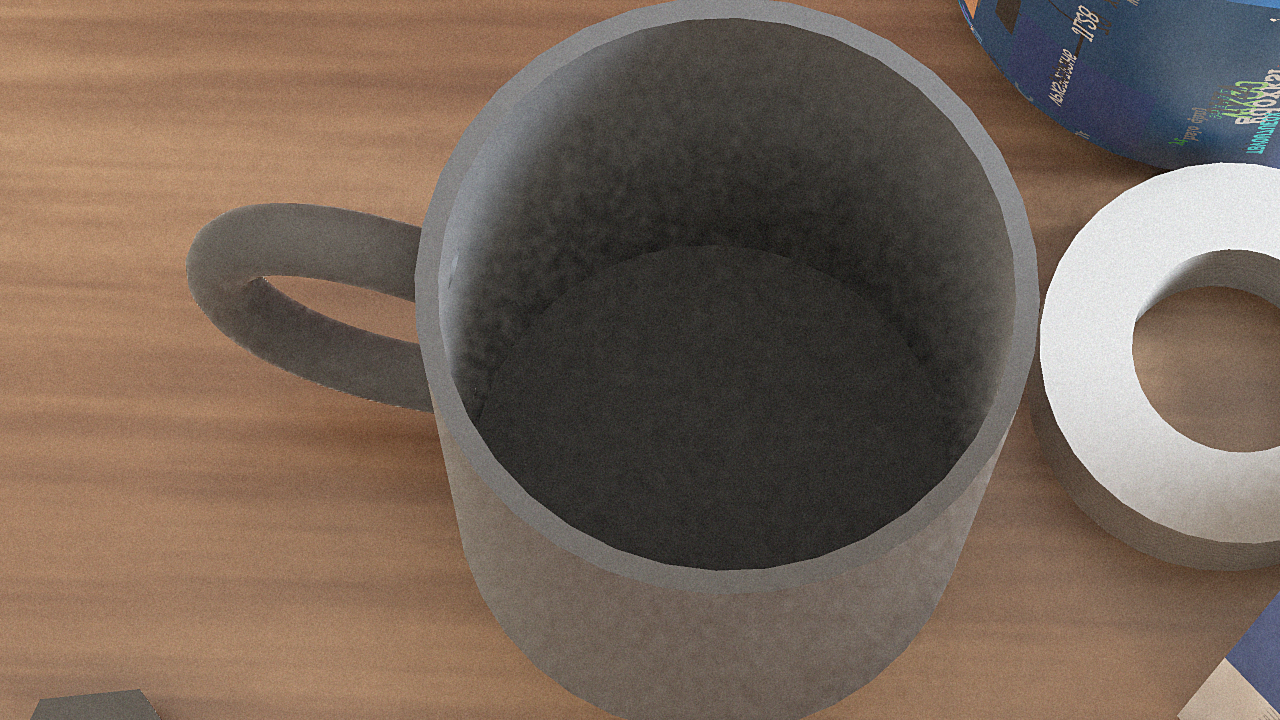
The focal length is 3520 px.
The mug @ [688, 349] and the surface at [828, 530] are 4 centimeters apart.
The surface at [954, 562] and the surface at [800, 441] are 4 centimeters apart.
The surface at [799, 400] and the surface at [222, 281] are 11 centimeters apart.
